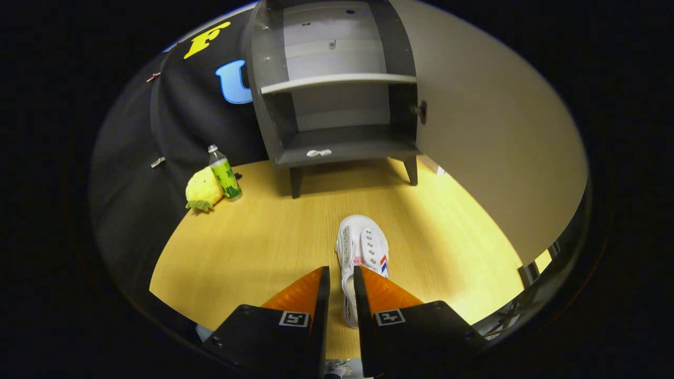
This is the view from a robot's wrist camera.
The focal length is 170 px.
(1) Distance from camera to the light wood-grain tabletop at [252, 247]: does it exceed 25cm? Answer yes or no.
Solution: yes
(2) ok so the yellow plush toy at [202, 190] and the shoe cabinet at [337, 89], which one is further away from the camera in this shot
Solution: the shoe cabinet
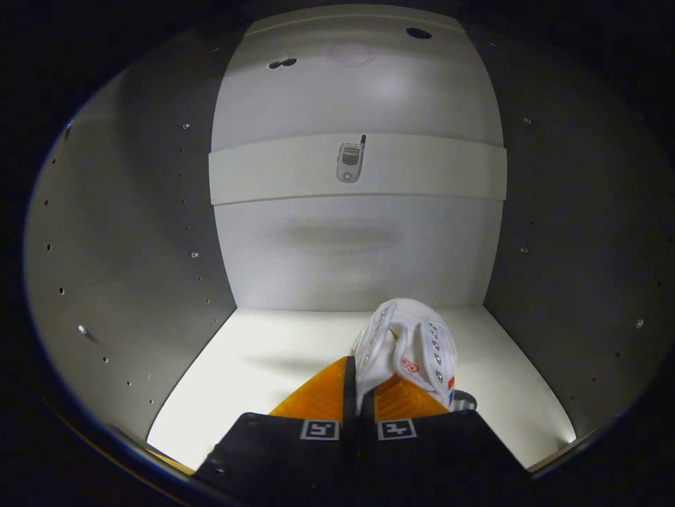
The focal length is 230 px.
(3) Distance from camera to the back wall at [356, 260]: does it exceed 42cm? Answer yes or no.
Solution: no
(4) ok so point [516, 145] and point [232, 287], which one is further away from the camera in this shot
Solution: point [232, 287]
